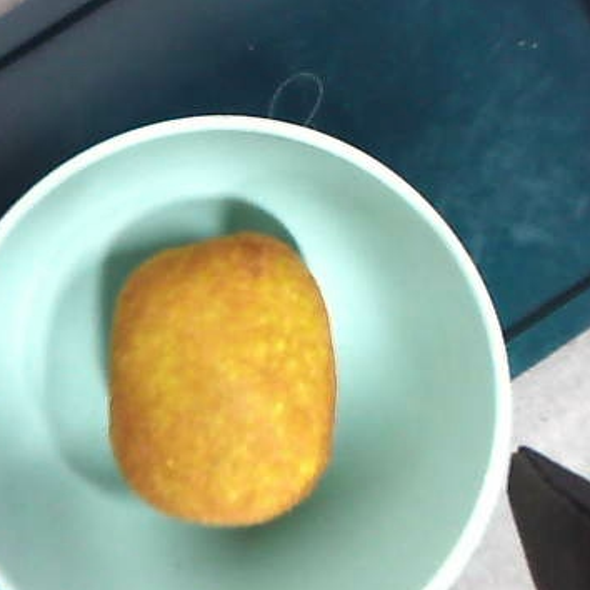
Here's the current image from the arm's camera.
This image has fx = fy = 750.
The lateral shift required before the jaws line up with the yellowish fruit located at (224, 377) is 0.1 inches to the left.
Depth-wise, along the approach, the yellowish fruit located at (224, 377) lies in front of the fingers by 1.8 inches.
